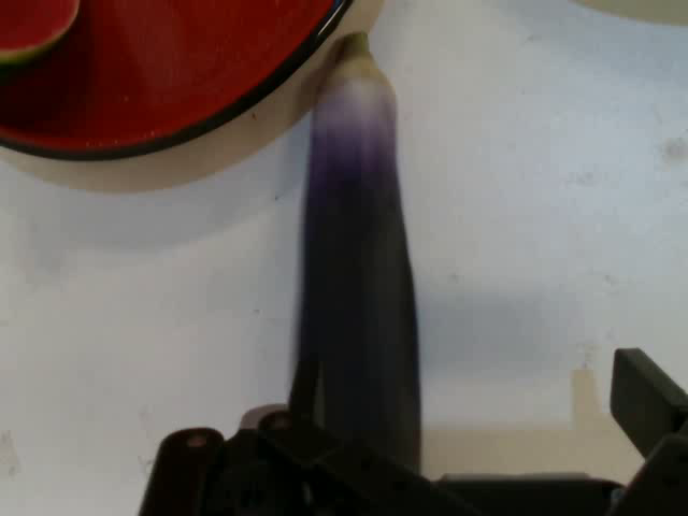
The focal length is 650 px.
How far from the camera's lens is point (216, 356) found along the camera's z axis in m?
0.275

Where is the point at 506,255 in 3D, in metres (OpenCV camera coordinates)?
(0.061, -0.001, 0.247)

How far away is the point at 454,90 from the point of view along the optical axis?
256 mm

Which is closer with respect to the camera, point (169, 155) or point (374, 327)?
point (374, 327)

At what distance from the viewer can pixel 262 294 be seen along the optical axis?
0.271m

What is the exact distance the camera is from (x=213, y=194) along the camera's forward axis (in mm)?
279

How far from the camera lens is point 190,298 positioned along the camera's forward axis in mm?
279

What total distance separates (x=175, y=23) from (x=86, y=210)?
9.2 cm

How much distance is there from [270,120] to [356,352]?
104mm

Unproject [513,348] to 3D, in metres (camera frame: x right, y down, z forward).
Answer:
(0.063, 0.034, 0.244)

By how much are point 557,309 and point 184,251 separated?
155mm

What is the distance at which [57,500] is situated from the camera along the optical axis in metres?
0.291

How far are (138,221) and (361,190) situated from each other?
106mm

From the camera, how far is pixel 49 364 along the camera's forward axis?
295mm

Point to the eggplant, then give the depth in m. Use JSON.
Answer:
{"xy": [360, 291], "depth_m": 0.247}

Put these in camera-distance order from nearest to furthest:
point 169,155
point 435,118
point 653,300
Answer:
point 653,300, point 435,118, point 169,155

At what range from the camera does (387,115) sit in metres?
0.243

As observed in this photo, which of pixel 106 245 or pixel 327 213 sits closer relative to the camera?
pixel 327 213
